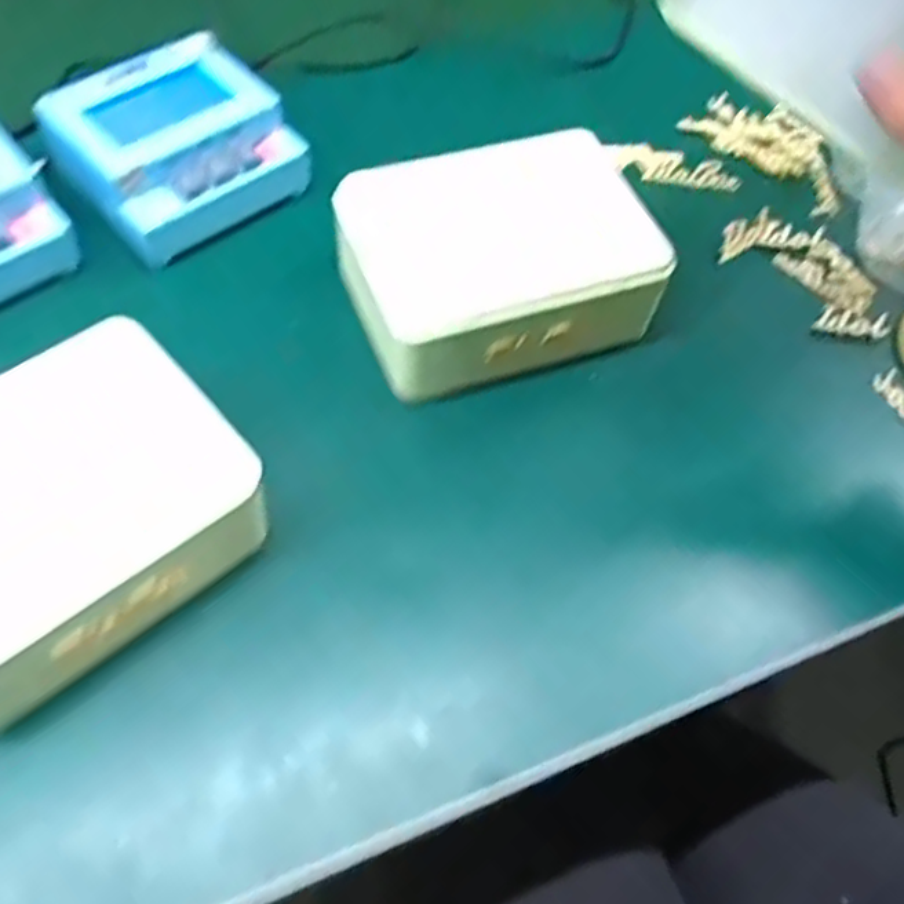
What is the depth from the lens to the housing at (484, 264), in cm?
43.9
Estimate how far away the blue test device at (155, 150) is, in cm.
48.0
